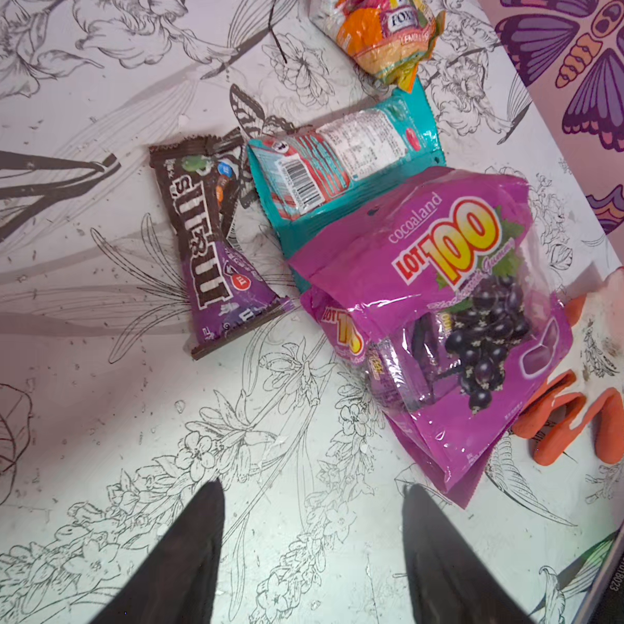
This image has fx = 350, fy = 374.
Where's the purple bag at (433, 304) relative to you, gripper frame, all three ways? Use a full sentence.
Answer: To bring the fingertips to the purple bag at (433, 304), the gripper must move 61 mm to the right, 8 mm up and 98 mm forward.
Robot self-check: advance 300 mm in gripper direction; still short of the orange glove?
Answer: No
State the lateral offset of the orange glove with respect to the gripper tips. Use a full sentence.
Answer: The lateral move that lines the hand up with the orange glove is 240 mm to the right.
